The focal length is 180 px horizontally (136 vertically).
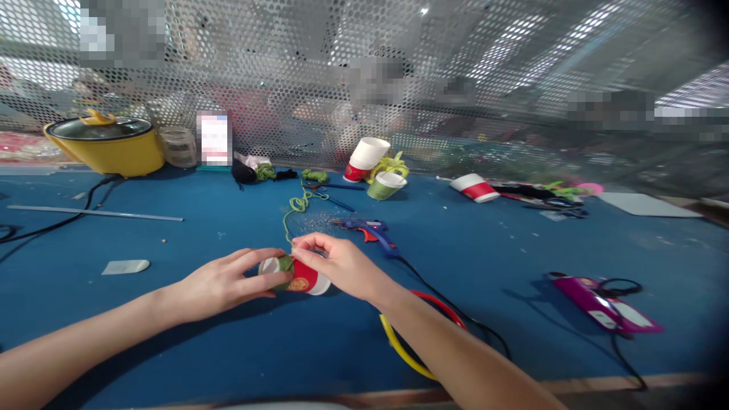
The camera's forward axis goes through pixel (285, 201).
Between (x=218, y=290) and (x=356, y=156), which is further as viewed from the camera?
(x=356, y=156)

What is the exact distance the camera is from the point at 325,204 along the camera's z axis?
0.438m

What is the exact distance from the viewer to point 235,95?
398mm

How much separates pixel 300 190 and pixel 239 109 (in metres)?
0.290

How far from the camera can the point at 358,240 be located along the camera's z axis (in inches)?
14.48

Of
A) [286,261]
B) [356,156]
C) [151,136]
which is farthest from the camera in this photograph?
[356,156]

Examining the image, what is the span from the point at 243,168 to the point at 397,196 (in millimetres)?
433

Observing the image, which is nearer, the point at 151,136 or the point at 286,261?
the point at 286,261

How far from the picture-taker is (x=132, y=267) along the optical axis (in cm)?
26.9

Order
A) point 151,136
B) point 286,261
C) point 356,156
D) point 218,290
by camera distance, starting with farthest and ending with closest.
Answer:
point 356,156 > point 151,136 > point 286,261 > point 218,290

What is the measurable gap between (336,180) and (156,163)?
1.556ft

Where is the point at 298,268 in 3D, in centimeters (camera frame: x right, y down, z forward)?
(1.6, 10.9, 22.3)

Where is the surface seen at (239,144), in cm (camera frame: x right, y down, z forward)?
(-13.0, -21.5, 51.2)

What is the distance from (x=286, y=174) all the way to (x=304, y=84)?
263mm

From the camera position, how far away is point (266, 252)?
213 mm

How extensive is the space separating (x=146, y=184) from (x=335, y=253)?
1.491ft

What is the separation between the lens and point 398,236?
0.385 metres

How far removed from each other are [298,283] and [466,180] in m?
0.664

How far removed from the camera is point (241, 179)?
45.6 centimetres

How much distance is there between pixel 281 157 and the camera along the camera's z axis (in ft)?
1.816

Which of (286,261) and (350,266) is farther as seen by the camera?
(286,261)

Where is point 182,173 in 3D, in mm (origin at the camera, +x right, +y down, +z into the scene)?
(-269, -99, 469)

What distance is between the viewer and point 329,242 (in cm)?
21.4
